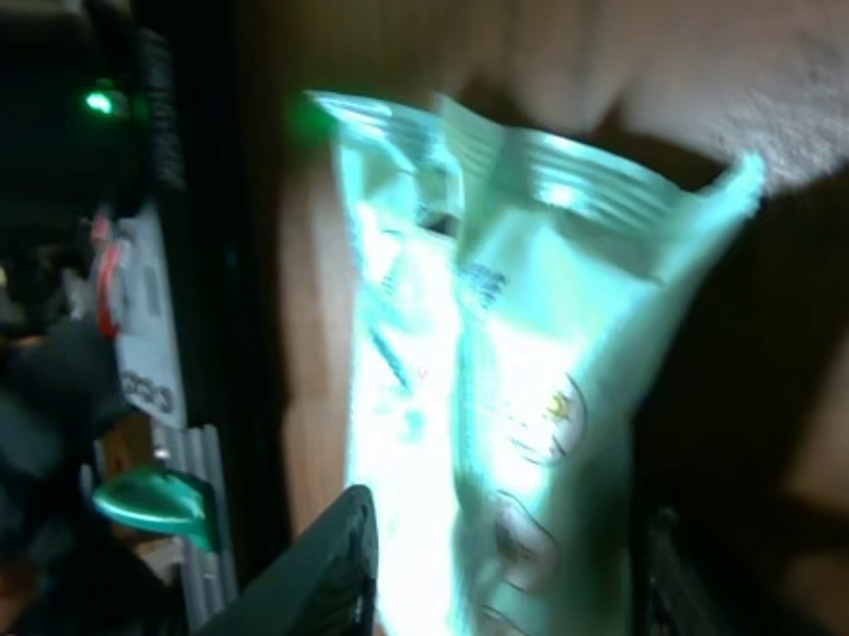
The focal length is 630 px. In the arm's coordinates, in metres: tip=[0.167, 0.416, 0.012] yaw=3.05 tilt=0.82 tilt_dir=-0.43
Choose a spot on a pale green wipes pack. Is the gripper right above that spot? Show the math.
Pale green wipes pack: at (536, 250)
Where the gripper would land: (488, 535)
Gap right in the image ≈ 0.006 m
Gap up in the image ≈ 0.043 m
Image right, in the arm's axes = (cos(yaw), sin(yaw)) = (cos(3.05), sin(3.05)) = (-0.996, 0.091)
Image up, in the arm's axes = (-sin(yaw), cos(yaw)) = (-0.091, -0.996)
Move = gap right * image right + gap up * image up = 0.006 * (-0.996, 0.091) + 0.043 * (-0.091, -0.996) = (-0.010, -0.042) m
Target = tip + move = (0.167, 0.416) + (-0.010, -0.042) = (0.157, 0.374) m
Length of the move = sqrt((-0.010)^2 + (-0.042)^2) = 0.043 m
Lined up (within 0.02 m)? 0.043 >= 0.02, so no
